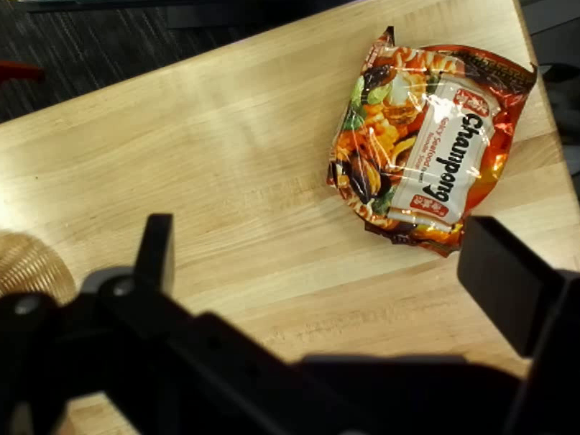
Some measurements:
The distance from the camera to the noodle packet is 41.0 centimetres.
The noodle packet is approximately 13.0 centimetres in width.
